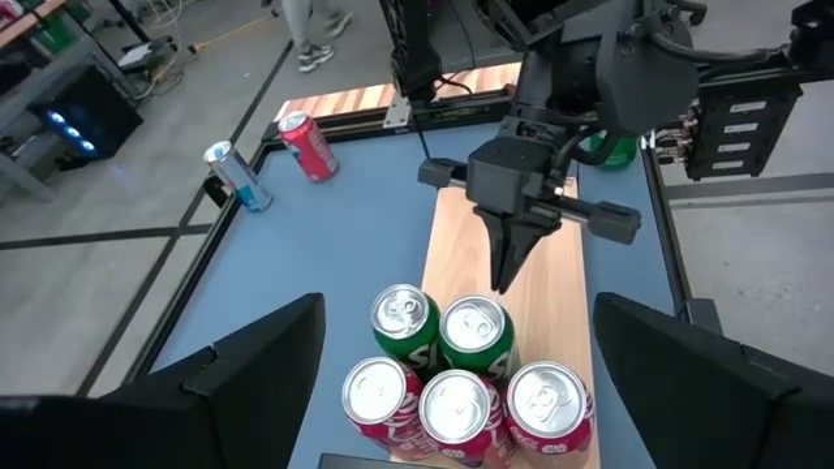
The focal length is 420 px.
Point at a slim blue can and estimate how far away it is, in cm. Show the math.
Location: (224, 160)
Edge pixels: (212, 146), (265, 209)
Apparent size = √((265 − 212)² + (209 − 146)²) = 82 px
Real size ≈ 14.2 cm
Distance from the camera = focal length × real size / apparent size = 420 × 14.2 / 82 = 72.7 cm
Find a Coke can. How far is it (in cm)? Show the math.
Location: (383, 386)
Edge pixels: (347, 417), (417, 405)
Apparent size = √((417 − 347)² + (417 − 405)²) = 71 px
Real size ≈ 5.5 cm
Distance from the camera = focal length × real size / apparent size = 420 × 5.5 / 71 = 32.5 cm
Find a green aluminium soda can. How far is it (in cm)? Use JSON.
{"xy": [404, 310], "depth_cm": 36.7}
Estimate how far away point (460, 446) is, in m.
0.296
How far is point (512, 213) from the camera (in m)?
0.279
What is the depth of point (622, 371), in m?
0.094
